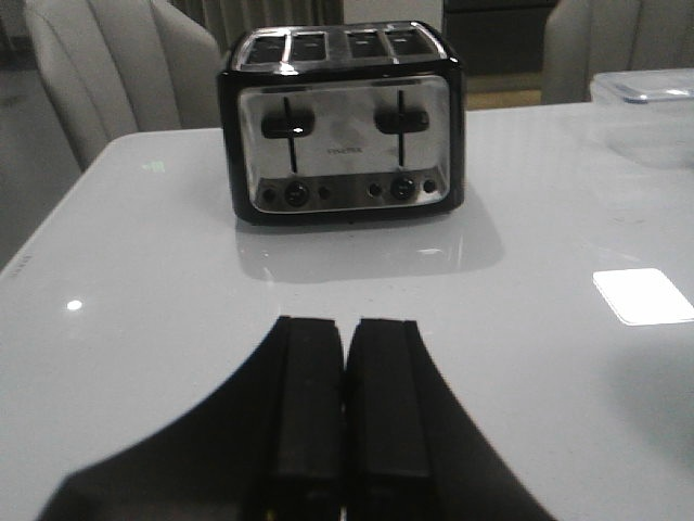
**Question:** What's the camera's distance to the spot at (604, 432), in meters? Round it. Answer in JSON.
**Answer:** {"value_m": 0.36}

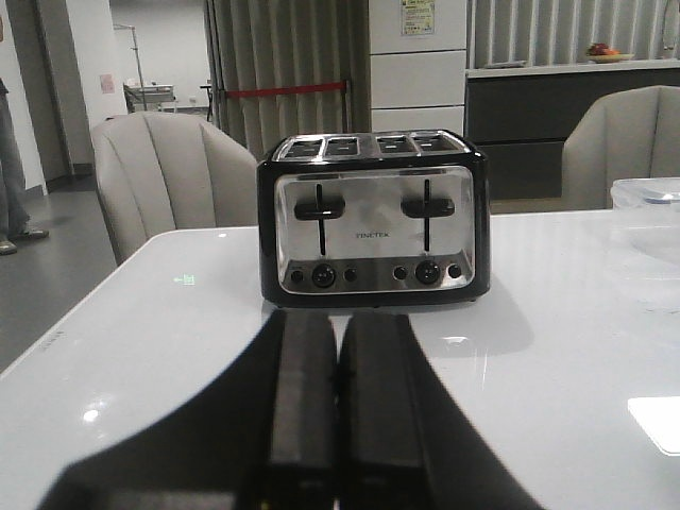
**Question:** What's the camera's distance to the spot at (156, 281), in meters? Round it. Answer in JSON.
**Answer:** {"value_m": 0.71}

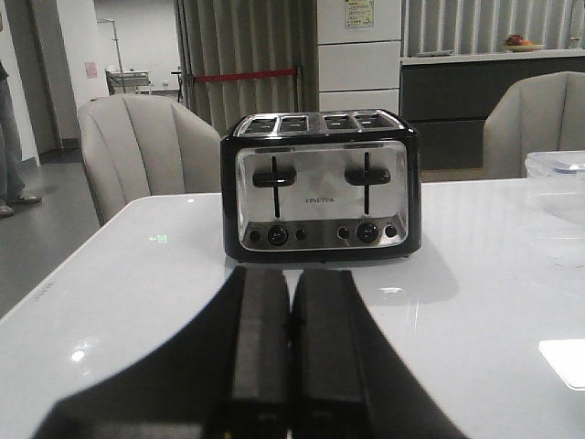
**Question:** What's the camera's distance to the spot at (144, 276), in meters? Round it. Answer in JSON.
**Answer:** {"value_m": 0.59}

